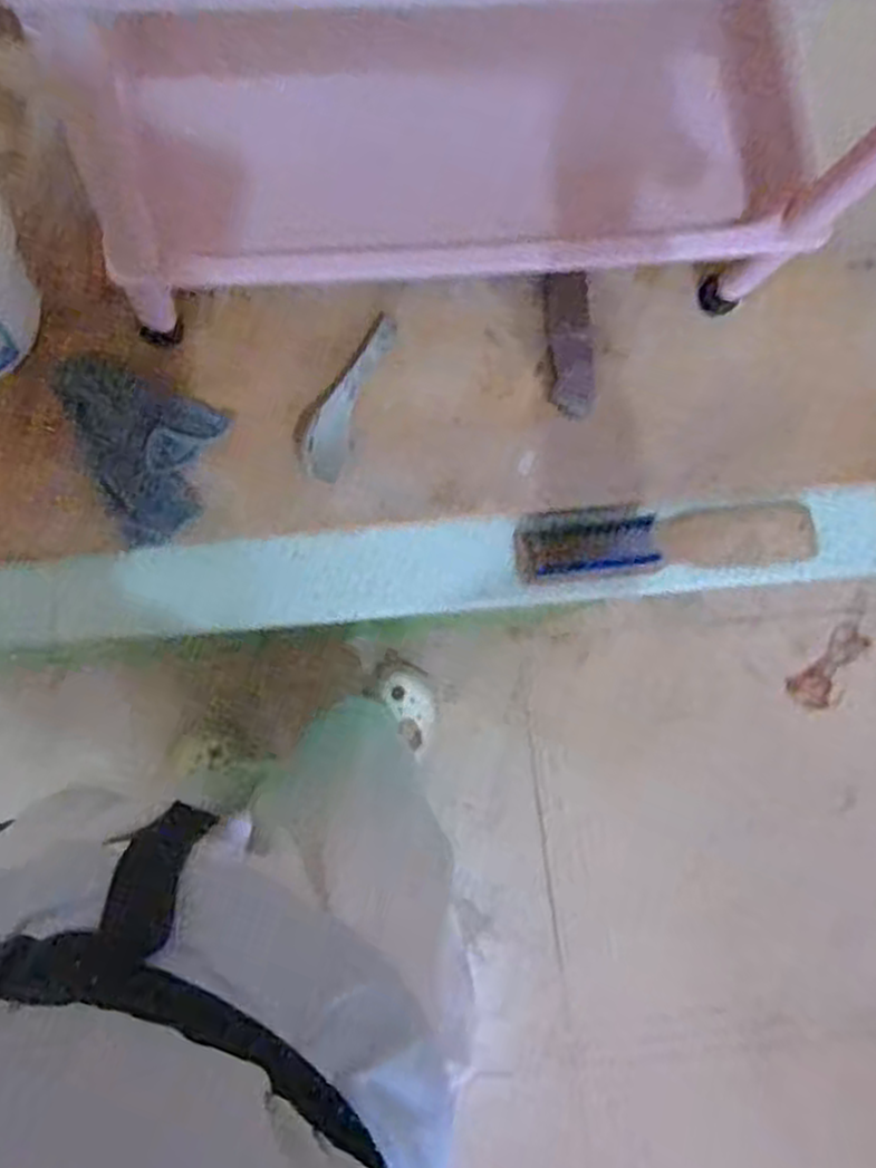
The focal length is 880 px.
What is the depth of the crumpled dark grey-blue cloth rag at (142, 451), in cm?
58.5
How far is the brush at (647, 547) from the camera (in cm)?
60.4
